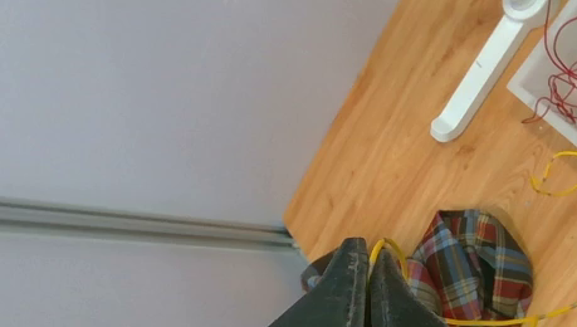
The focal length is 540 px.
### Depth to the point at 78,316, please.
Estimated at 62.6 cm.

### Need depth of the point at 9,289 from the camera.
62.1 cm.

### How far is it from the point at 561,169 over to the point at 411,198?
Looks like 20.4 cm.

### As seen in the photo, which lies farther from the camera: the point at 350,252 or the point at 275,20?
The point at 275,20 lies farther out.

